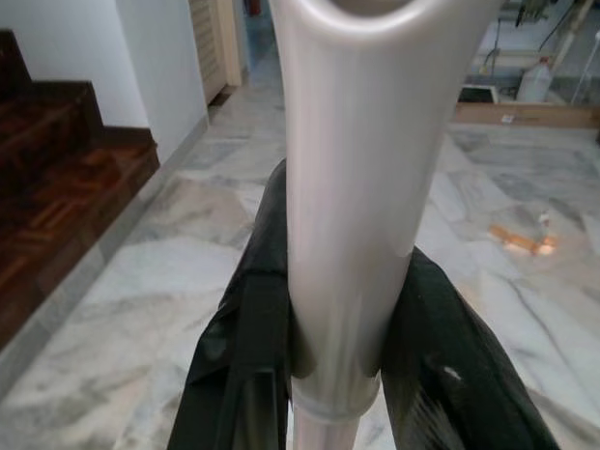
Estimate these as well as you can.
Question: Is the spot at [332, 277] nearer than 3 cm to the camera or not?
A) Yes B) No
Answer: B

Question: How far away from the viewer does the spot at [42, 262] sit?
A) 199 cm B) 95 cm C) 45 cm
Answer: B

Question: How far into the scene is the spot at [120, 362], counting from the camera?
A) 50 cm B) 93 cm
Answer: B

